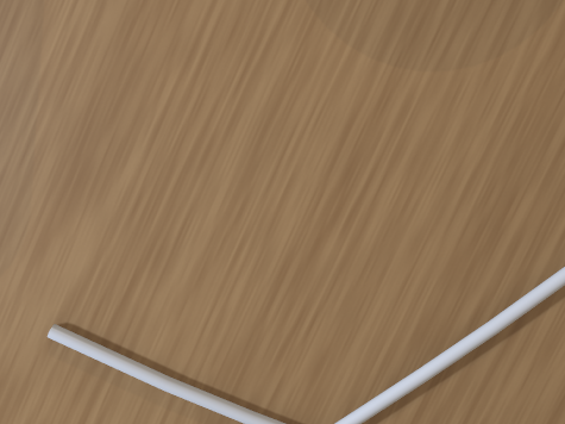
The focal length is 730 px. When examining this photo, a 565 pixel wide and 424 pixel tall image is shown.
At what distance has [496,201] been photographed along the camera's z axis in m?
0.296

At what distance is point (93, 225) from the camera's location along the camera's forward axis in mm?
304

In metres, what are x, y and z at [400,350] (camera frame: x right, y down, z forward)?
(0.050, 0.058, 0.309)

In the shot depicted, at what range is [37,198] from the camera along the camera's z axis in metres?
0.302

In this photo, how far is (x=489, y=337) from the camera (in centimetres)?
30.1

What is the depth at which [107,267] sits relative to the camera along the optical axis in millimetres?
307

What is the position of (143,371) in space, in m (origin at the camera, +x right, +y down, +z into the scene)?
(-0.058, 0.066, 0.309)

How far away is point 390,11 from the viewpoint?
28.3cm

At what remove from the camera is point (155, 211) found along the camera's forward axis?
0.302 m

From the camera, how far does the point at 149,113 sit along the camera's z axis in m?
0.294

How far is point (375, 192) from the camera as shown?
0.297 meters
